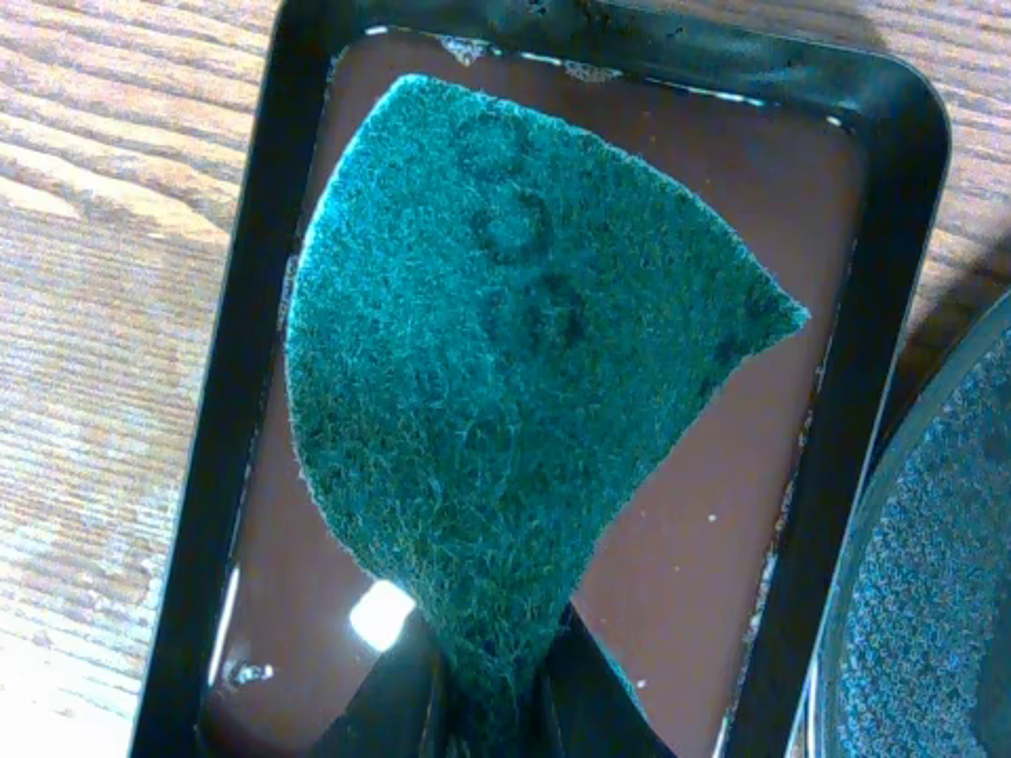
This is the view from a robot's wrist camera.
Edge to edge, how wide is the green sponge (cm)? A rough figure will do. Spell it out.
five centimetres

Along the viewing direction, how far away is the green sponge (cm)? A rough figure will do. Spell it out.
eight centimetres

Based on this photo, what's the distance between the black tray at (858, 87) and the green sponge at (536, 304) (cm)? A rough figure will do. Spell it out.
seventeen centimetres

